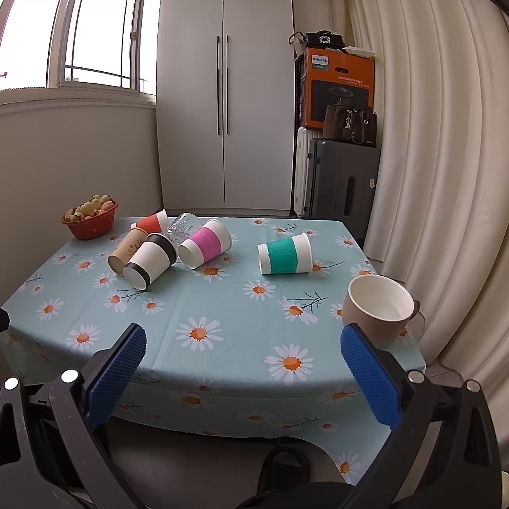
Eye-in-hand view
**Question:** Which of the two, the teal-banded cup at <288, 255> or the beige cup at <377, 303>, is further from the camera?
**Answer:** teal-banded cup

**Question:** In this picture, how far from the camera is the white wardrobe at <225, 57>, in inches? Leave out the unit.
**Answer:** 47.8

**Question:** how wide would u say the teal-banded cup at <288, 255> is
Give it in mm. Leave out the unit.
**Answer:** 60

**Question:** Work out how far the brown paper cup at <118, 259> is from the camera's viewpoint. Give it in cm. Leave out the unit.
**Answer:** 40.8

